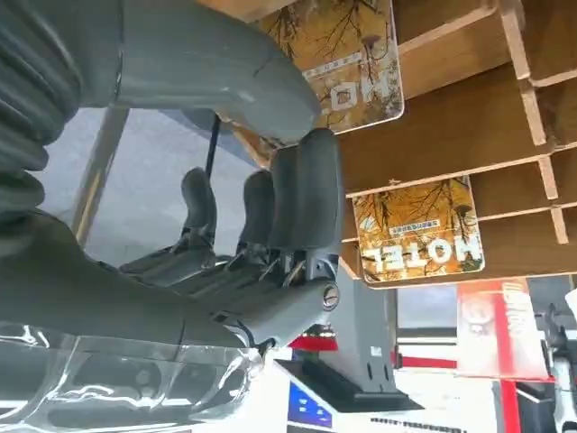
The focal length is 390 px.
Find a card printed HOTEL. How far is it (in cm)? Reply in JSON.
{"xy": [418, 230], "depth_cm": 17.4}
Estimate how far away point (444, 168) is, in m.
0.150
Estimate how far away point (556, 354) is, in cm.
179.7
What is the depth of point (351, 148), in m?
0.181
